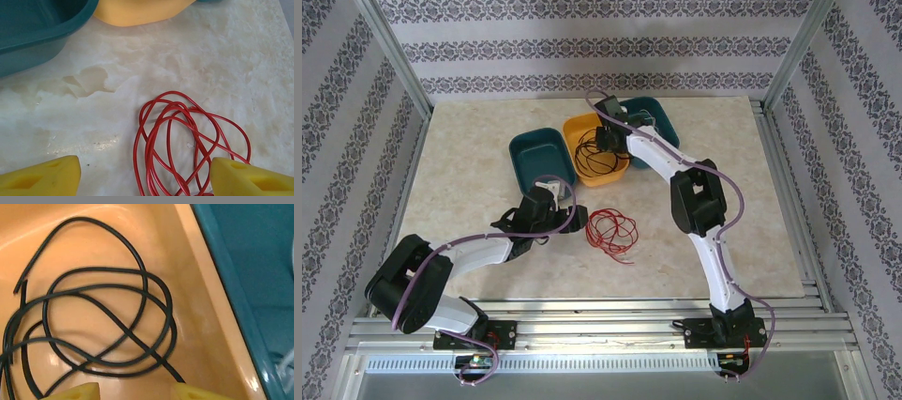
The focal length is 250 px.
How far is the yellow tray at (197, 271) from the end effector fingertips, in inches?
2.1 inches.
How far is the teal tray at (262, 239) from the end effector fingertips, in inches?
4.7 inches.
